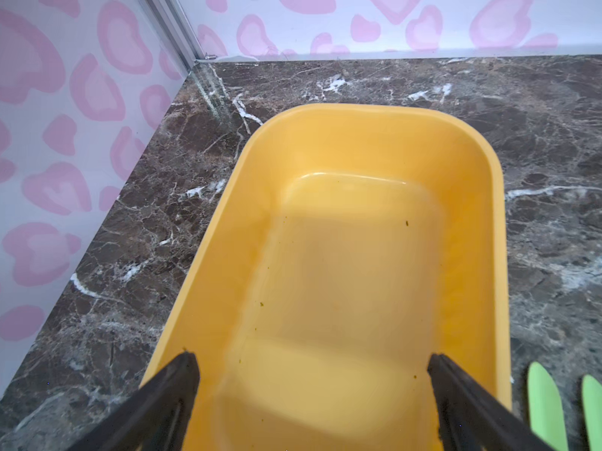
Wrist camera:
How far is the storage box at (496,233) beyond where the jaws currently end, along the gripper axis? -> 2.0 inches more.
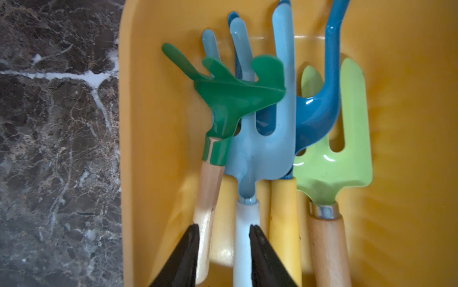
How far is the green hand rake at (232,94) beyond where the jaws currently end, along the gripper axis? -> 1.8 inches more.
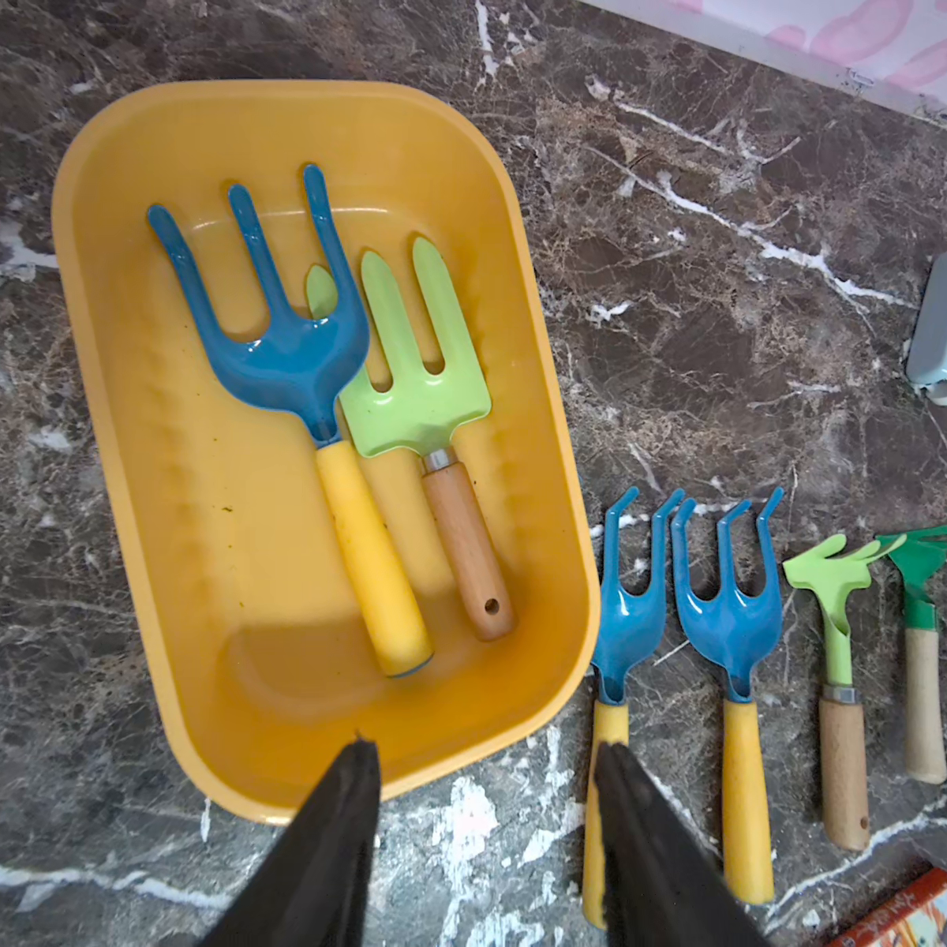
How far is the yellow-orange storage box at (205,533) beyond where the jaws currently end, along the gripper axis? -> 5.1 inches more.
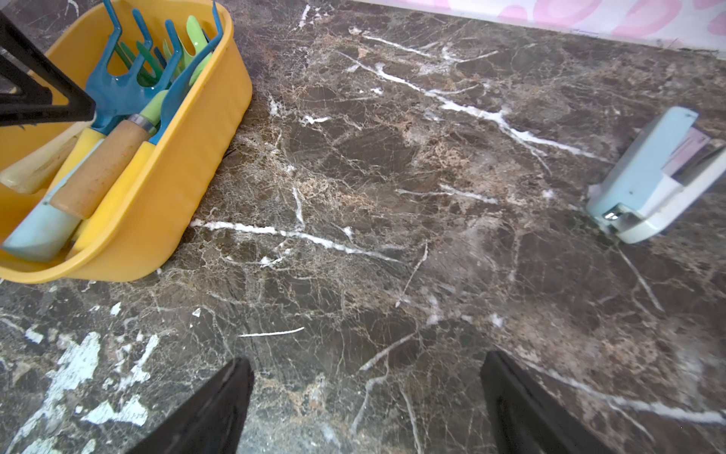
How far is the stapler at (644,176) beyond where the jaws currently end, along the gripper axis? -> 4.4 inches more.
